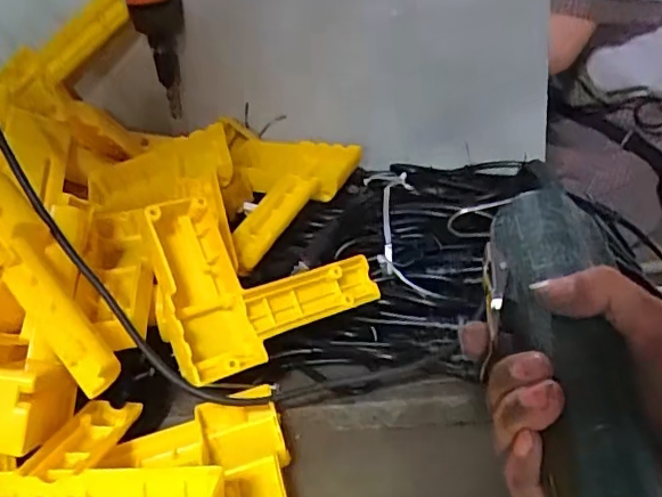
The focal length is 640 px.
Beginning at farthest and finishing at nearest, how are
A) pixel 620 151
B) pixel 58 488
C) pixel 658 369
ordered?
pixel 620 151 → pixel 58 488 → pixel 658 369

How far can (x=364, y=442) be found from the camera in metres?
0.380

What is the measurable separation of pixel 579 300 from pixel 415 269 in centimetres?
24.0

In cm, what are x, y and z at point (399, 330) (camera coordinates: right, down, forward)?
(4.9, 5.8, 45.7)

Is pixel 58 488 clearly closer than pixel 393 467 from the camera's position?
Yes

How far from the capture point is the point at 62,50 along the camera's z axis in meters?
0.591

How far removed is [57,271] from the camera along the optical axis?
1.284ft

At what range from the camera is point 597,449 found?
21.3cm

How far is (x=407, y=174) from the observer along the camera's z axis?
0.552m

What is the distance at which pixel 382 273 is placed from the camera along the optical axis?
18.88 inches

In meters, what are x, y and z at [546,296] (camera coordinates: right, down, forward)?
(0.083, 0.019, 0.248)

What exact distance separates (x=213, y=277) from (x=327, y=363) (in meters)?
0.105

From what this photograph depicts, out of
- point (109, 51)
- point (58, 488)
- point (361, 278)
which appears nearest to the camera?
point (58, 488)

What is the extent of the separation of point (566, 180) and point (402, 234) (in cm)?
62.9

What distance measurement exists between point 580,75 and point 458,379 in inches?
25.62

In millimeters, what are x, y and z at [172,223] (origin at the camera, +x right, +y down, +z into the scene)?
(-104, -16, 425)

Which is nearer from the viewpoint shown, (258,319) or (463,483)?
(463,483)

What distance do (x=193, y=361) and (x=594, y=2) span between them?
67.1 cm

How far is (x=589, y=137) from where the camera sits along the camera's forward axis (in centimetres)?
100.0

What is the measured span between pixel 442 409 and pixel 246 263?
17.6 centimetres

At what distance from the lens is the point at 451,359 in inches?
16.94

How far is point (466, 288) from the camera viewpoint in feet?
1.551

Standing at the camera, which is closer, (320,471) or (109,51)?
(320,471)
